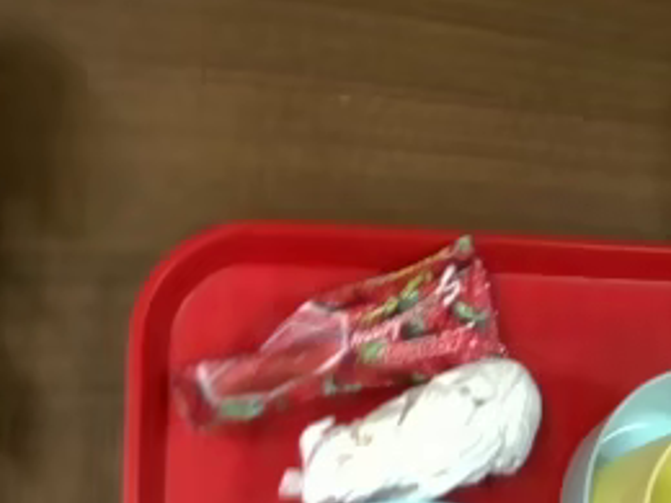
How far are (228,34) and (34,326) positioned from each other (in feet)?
0.495

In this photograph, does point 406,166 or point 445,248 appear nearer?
point 445,248

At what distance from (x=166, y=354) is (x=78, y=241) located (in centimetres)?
5.8

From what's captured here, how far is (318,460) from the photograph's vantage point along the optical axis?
30.7 centimetres

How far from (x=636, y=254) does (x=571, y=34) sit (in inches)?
4.83

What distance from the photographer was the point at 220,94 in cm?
37.3

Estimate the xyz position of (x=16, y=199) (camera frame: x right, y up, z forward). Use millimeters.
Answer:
(-123, 19, 342)

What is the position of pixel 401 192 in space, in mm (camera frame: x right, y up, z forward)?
(30, 26, 375)

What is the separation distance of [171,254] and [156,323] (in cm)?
2.7

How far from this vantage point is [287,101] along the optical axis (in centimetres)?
37.8

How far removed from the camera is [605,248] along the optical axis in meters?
0.367

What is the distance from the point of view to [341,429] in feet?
1.021

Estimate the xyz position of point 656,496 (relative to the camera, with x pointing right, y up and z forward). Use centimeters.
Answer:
(11.0, -8.4, 27.1)

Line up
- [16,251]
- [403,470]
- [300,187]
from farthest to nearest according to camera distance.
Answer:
[300,187]
[16,251]
[403,470]

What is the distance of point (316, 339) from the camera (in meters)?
0.328

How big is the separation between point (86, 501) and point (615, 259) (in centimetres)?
24.3

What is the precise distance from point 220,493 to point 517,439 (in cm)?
11.5

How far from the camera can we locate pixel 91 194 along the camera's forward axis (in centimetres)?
34.8

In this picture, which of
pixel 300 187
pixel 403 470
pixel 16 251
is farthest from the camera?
pixel 300 187

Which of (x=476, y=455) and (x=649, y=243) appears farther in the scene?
(x=649, y=243)

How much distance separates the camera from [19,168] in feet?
1.134

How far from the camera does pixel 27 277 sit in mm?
333
